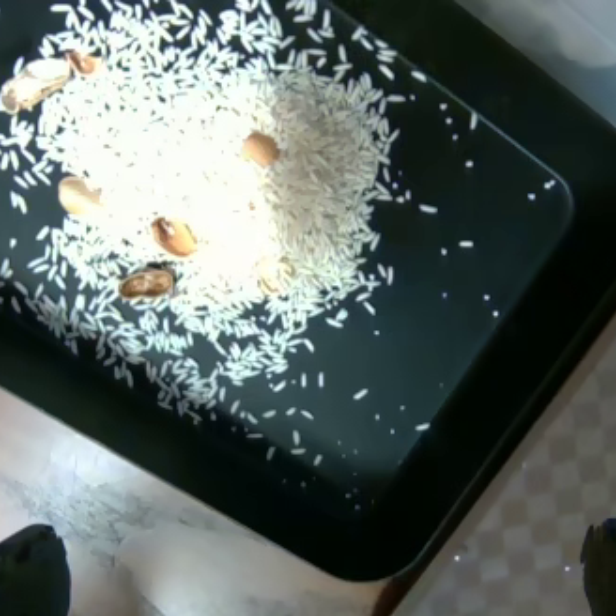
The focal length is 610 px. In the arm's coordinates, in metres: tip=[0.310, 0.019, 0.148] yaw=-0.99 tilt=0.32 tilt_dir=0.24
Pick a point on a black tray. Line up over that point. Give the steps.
Black tray: at (357, 509)
Where the gripper would land: (277, 364)
Gap right in the picture ≈ 0.034 m
Gap up in the picture ≈ -0.064 m
Picture right, in the arm's axes = (cos(yaw), sin(yaw)) = (cos(-0.99), sin(-0.99)) = (0.549, -0.836)
Picture up, in the arm's axes = (-sin(yaw), cos(yaw)) = (0.836, 0.549)
Move = gap right × picture right + gap up × picture up = 0.034 × (0.549, -0.836) + (-0.064) × (0.836, 0.549) = (-0.035, -0.064) m
Target = tip + move = (0.310, 0.019) + (-0.035, -0.064) = (0.275, -0.045) m
Distance to move = √((-0.035)² + (-0.064)²) = 0.073 m
Lined up already (within 0.02 m)? 0.073 ≥ 0.02, so no
